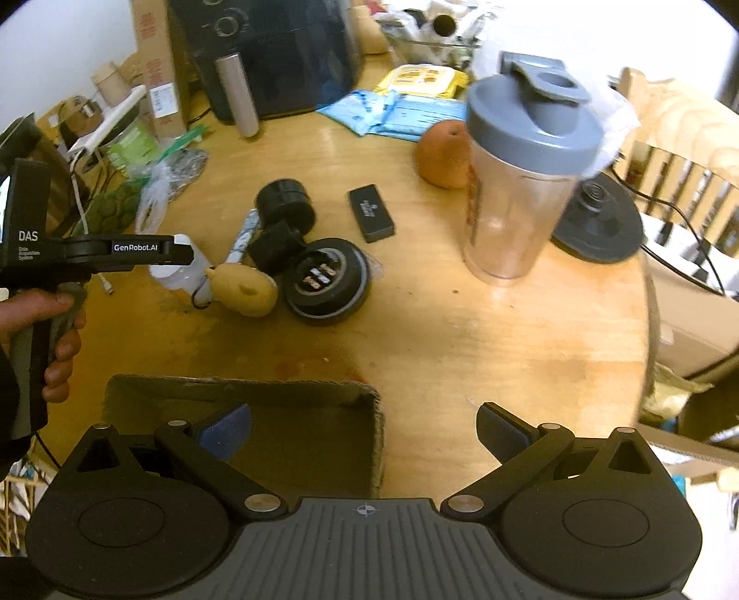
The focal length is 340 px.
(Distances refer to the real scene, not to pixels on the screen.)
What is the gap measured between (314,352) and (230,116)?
0.442 m

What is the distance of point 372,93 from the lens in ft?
1.408

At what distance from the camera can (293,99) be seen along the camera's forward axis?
1.424 ft

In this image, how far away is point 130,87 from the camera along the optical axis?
380 millimetres

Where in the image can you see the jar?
(185, 273)

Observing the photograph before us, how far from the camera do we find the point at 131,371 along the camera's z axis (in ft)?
1.058

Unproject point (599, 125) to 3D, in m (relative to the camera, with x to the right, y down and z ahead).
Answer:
(0.139, -0.117, 0.146)

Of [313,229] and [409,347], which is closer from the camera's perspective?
[409,347]

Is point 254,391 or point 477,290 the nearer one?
point 254,391

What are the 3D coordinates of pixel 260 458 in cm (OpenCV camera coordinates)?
(-8.7, 11.4, 26.4)

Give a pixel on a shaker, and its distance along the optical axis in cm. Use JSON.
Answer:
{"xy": [522, 185], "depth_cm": 18.5}

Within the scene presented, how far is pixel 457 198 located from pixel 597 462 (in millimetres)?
337

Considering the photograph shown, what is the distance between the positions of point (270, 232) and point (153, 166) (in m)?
0.316

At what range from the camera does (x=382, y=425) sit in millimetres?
212

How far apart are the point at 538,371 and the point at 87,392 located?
1.622 ft

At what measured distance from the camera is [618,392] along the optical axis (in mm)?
245

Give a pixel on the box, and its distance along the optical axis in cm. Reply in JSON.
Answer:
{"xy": [287, 402], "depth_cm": 26.1}

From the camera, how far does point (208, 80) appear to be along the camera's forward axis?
1.316ft

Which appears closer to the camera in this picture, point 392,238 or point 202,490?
point 202,490

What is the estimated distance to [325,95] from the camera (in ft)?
1.445
